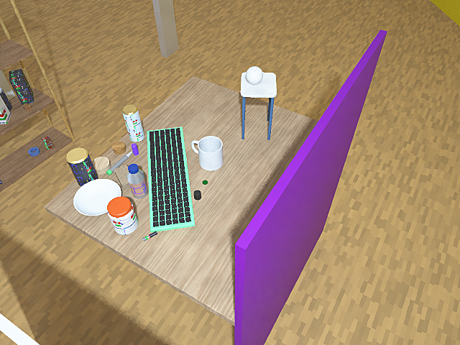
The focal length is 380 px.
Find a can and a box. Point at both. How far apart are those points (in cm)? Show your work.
Can: pixel (81, 166), depth ≈ 114.8 cm
Box: pixel (122, 176), depth ≈ 121.8 cm
Gap across the image ≈ 10.9 cm
Depth gap = 121.8 − 114.8 = 7.0 cm
Straight-line distance = √(gap across the image² + depth gap²) = √(10.9² + 7.0²) = 13.0 cm
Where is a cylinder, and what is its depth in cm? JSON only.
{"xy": [118, 148], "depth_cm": 130.9}
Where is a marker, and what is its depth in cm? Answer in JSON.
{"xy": [118, 163], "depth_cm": 127.1}
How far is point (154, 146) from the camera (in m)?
1.32
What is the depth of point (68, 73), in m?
2.81
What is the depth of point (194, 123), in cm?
142.2
